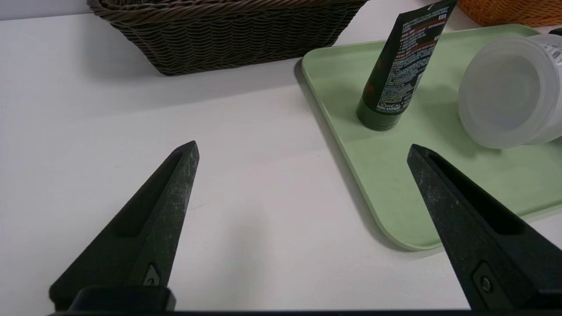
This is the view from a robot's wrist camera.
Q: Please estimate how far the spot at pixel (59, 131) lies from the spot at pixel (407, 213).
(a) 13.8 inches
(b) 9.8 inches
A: (a) 13.8 inches
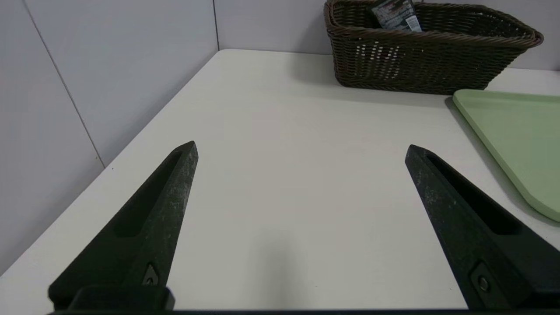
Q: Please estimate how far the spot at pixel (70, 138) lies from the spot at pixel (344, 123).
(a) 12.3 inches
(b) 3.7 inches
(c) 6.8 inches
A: (a) 12.3 inches
